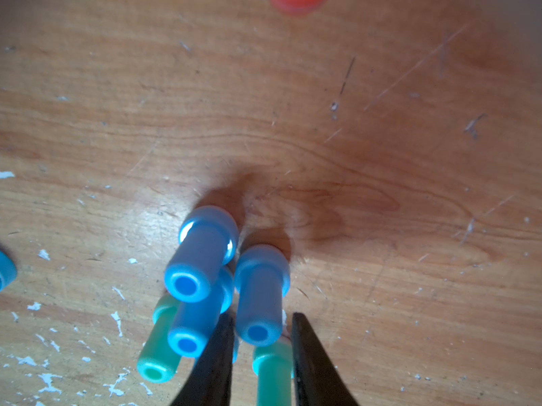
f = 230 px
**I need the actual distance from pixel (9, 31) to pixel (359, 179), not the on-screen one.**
~14.2 cm

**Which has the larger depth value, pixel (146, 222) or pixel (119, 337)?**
It's pixel (119, 337).

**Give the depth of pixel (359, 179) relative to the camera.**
It's about 9.7 cm away.

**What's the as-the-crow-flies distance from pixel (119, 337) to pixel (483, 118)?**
roughly 21.7 cm

